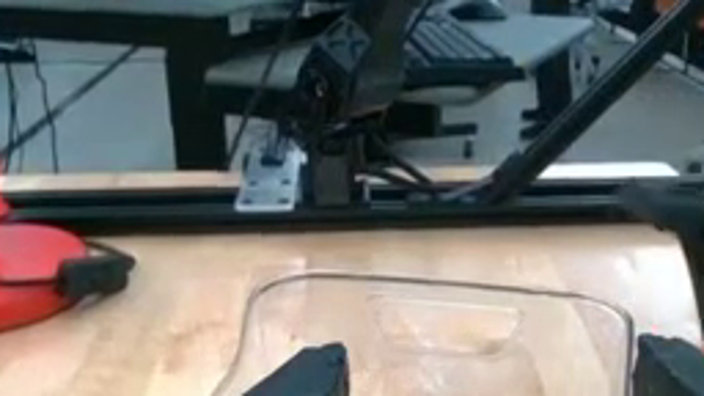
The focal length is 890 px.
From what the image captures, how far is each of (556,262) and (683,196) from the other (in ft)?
0.651

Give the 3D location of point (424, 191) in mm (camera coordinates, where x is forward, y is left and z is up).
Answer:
(794, -66, 6)

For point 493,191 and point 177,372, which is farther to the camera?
point 493,191

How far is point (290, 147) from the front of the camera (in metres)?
0.851

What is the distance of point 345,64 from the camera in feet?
2.341

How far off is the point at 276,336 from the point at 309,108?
23.5 centimetres

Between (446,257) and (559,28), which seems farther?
(559,28)

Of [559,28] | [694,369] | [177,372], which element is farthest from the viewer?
[559,28]

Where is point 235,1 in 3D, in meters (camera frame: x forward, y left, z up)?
(1.154, 0.148, 0.252)

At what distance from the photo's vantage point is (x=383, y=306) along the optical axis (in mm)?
622

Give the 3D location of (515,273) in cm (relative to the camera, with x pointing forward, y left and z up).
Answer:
(66.8, -12.4, -5.7)

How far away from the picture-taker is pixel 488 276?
0.664m

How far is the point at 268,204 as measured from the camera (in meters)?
0.767

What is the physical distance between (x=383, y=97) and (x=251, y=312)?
0.224 metres

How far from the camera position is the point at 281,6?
116.7 cm

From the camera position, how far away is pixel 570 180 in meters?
0.821

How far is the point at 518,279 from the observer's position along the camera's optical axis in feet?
2.156

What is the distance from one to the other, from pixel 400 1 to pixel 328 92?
9.8 cm

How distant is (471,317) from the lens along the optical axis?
0.601 m

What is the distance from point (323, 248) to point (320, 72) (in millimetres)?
143

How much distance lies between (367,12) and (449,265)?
0.674 ft

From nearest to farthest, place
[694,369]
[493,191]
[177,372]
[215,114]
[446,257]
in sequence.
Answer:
[694,369] < [177,372] < [446,257] < [493,191] < [215,114]

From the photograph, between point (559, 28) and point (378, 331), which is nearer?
point (378, 331)
